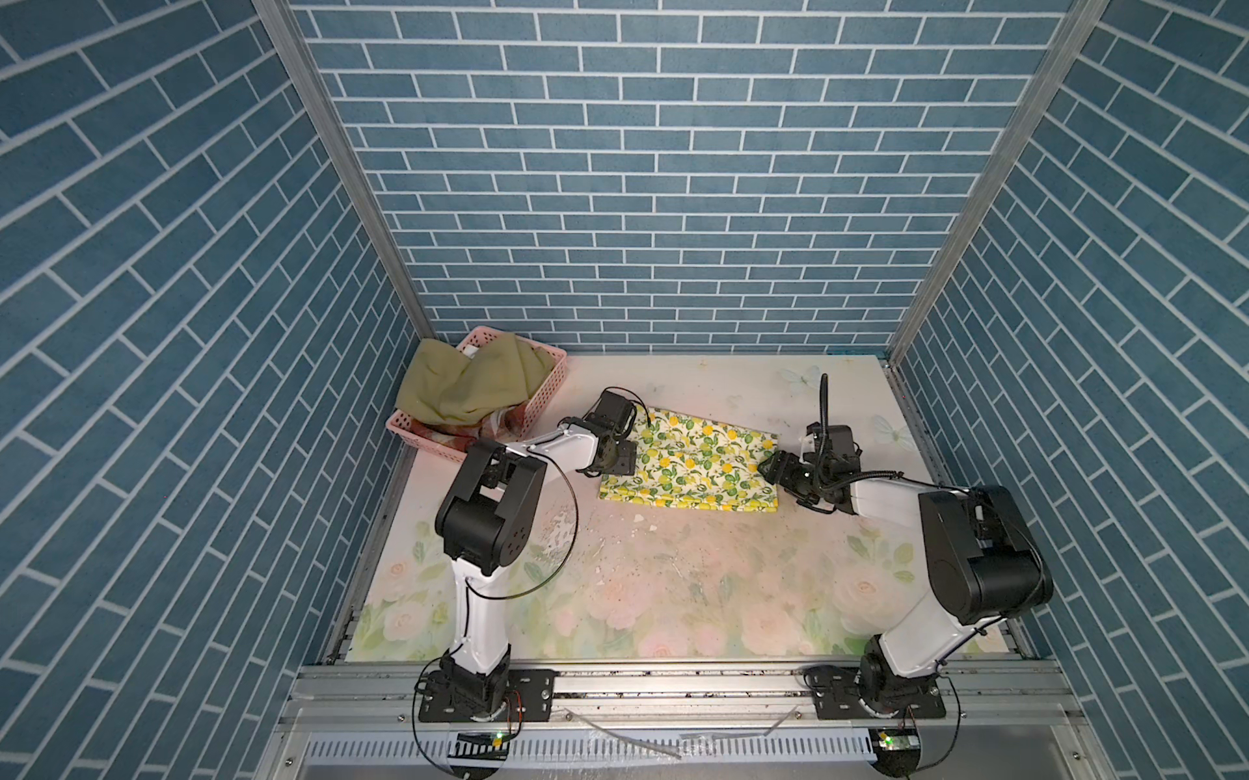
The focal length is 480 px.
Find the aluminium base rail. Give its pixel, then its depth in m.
(696, 723), 0.733 m
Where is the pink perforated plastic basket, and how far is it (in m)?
(397, 423), 1.022 m
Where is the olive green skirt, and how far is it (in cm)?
(439, 383), 108.8 cm
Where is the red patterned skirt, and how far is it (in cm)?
(503, 424), 94.6 cm
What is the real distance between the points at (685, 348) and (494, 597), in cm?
82.6
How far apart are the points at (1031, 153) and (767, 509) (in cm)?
79.6
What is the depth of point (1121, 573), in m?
0.68
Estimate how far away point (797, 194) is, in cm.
95.1
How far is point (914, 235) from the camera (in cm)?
102.9
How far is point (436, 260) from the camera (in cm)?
106.2
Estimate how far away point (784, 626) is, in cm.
82.7
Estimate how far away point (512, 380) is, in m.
1.06
